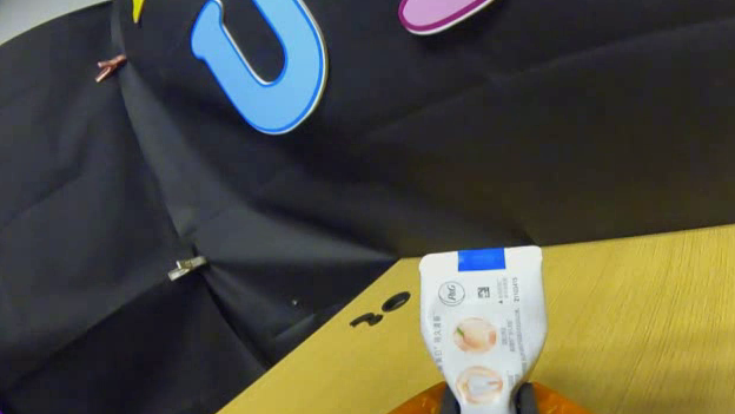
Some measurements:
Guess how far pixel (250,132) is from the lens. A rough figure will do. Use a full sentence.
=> From the viewpoint of this photo, pixel (250,132) is 647 mm away.
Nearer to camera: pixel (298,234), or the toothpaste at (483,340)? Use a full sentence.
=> Comparing pixel (298,234) with the toothpaste at (483,340), the nearer to the camera is the toothpaste at (483,340).
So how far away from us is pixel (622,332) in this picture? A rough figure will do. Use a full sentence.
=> The z-distance from the camera to pixel (622,332) is 246 mm.
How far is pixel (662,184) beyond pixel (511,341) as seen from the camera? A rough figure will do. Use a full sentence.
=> The camera's distance to pixel (662,184) is greater than its distance to pixel (511,341) by 170 mm.
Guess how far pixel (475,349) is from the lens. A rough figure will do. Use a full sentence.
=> Along the camera's viewing axis, pixel (475,349) is 116 mm out.
